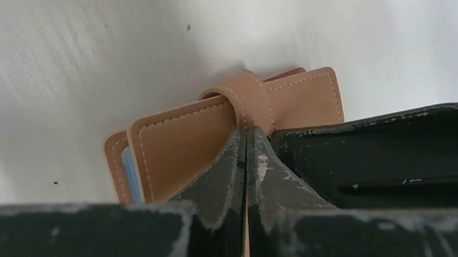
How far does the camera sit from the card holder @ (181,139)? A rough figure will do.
5 inches, roughly.
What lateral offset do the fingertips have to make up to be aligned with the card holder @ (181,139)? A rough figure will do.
My estimate is 1 inch left.
